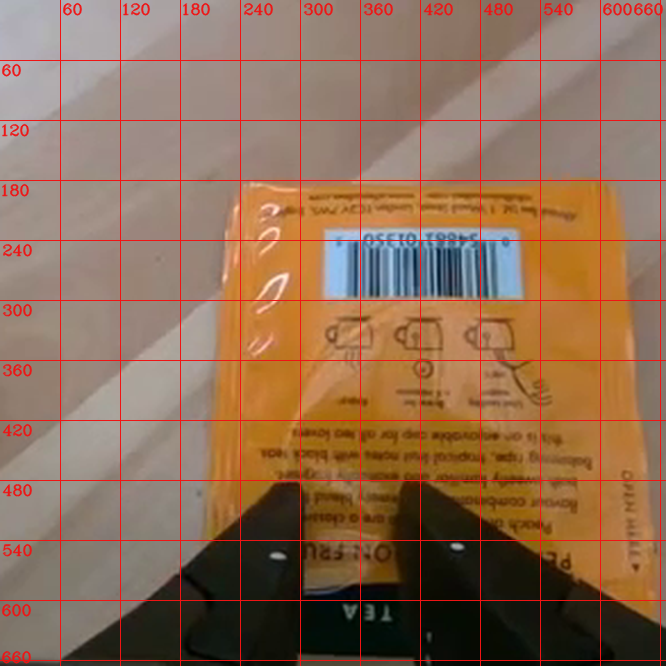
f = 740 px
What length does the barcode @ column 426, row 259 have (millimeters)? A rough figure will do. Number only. 27
